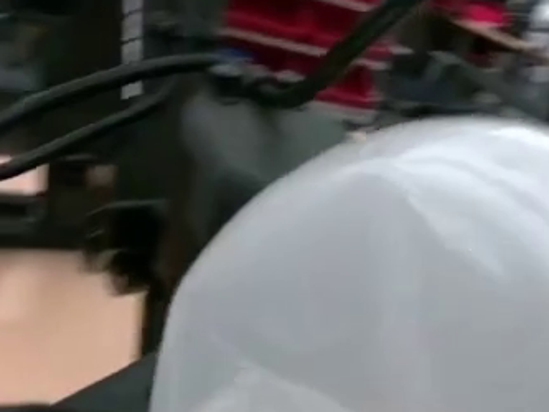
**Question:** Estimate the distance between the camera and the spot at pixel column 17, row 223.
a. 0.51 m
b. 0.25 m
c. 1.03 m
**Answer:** a

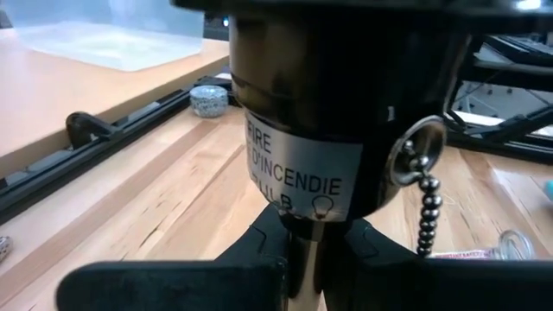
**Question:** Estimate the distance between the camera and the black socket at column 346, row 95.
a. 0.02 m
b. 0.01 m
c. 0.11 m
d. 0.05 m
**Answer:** d

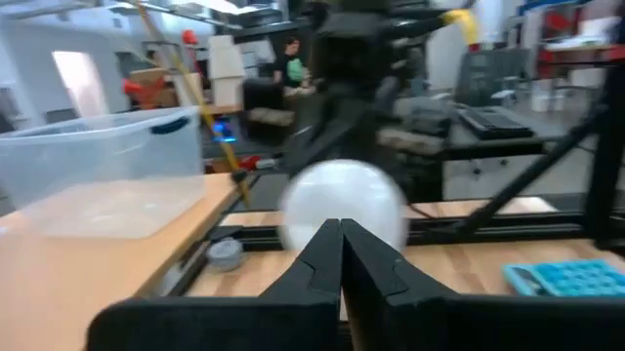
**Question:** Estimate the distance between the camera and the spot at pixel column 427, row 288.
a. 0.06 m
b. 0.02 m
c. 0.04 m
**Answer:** a

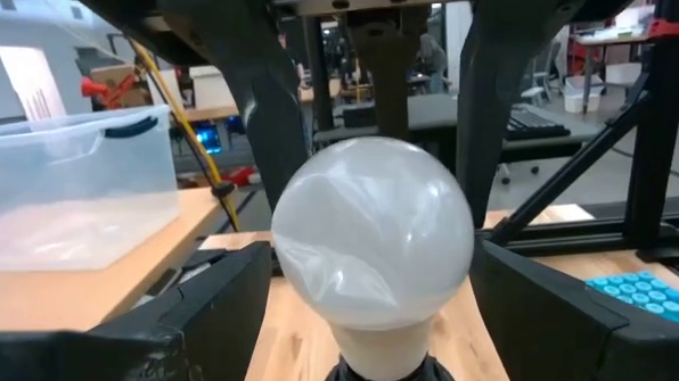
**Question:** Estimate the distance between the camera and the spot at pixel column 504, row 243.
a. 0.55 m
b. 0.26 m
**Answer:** a

